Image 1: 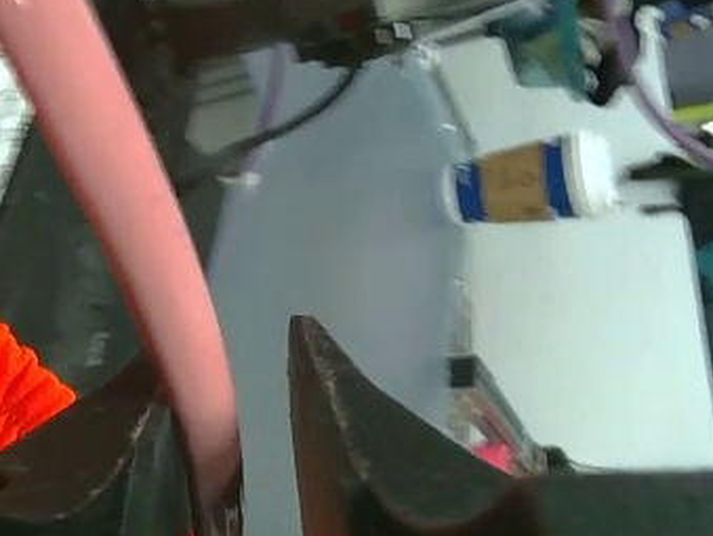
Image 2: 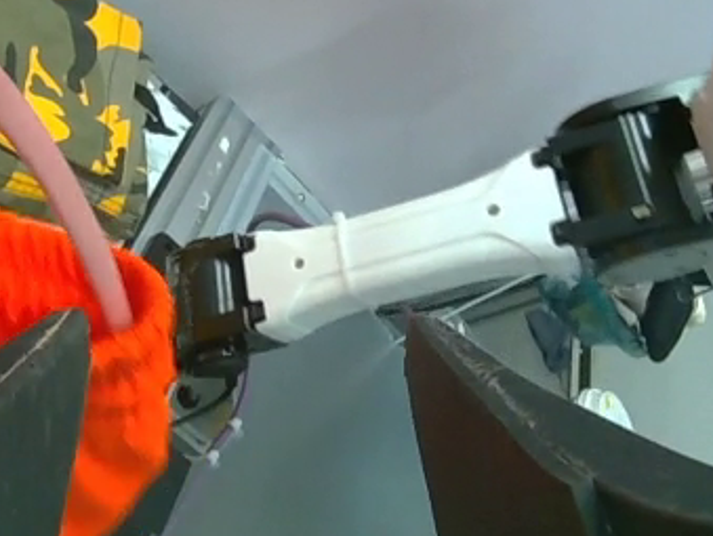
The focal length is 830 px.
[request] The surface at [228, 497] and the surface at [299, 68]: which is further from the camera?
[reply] The surface at [299, 68].
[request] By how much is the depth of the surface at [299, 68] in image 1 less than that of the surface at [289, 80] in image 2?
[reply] 0.7 feet.
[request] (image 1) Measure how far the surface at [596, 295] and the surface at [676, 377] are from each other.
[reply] 1.0 feet.
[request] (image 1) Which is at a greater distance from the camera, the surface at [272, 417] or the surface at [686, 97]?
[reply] The surface at [686, 97].
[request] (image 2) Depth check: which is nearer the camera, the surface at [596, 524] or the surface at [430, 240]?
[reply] The surface at [596, 524].
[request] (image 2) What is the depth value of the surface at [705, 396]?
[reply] 8.4 feet.
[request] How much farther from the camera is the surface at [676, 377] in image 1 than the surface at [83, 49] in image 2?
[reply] 5.2 feet.
